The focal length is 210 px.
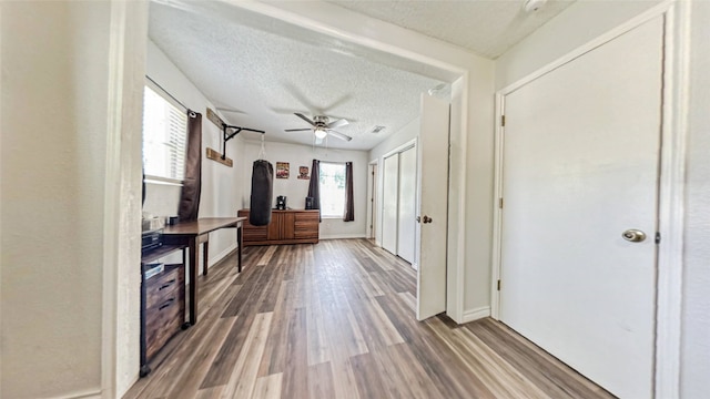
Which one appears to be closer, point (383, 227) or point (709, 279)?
point (709, 279)

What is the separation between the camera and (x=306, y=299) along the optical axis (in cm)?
214

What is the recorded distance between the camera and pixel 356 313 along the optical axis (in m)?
1.91

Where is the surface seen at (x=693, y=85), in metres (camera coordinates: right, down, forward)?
(1.46, -0.49, 0.91)

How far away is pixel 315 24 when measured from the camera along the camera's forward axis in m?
1.32

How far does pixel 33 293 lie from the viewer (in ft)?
2.97

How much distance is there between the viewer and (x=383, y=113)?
3109 mm

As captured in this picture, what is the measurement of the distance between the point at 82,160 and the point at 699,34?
2740mm

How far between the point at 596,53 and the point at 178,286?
3068mm

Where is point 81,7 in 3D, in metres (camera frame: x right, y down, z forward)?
(-1.23, -0.87, 0.95)

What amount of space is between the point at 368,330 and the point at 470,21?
2.38 meters

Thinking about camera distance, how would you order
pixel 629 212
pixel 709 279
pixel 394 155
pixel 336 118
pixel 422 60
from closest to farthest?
pixel 709 279, pixel 629 212, pixel 422 60, pixel 336 118, pixel 394 155

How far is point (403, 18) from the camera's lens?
4.78 feet

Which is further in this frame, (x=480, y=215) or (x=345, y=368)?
(x=480, y=215)

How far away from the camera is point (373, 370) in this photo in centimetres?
126

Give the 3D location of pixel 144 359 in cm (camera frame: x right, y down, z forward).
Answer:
(-119, 91, 119)

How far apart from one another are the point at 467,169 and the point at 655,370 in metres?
1.39

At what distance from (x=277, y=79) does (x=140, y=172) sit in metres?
1.65

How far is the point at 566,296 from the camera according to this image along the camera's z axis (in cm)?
134

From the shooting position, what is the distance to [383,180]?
14.7 feet

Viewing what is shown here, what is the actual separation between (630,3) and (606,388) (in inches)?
80.9

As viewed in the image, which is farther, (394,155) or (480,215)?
(394,155)

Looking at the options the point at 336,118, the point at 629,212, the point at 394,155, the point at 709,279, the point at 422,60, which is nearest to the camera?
the point at 709,279
